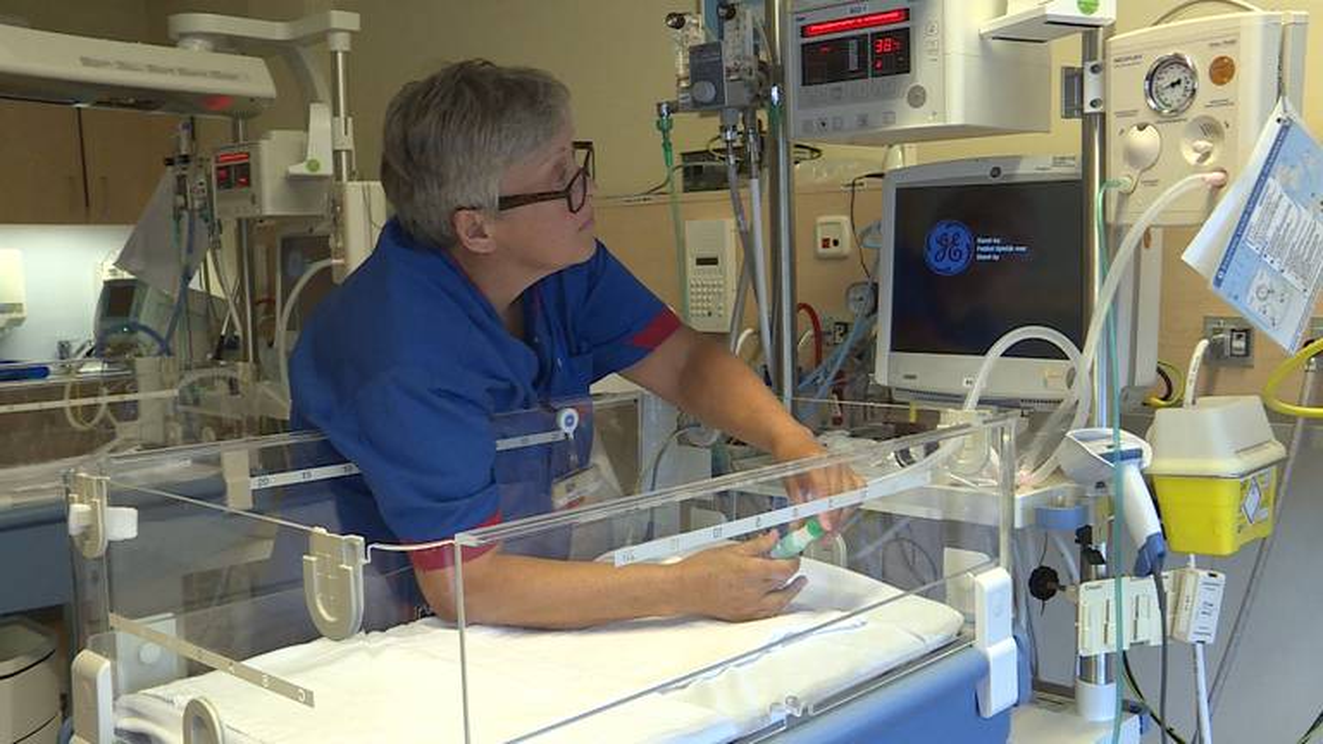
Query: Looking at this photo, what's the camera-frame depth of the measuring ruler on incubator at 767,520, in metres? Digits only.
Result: 2.04
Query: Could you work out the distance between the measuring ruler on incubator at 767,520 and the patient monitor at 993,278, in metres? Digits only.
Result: 0.96
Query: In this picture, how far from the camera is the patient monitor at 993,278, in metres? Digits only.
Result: 2.87
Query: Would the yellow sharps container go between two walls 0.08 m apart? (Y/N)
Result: N
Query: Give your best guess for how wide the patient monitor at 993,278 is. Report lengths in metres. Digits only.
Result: 0.39
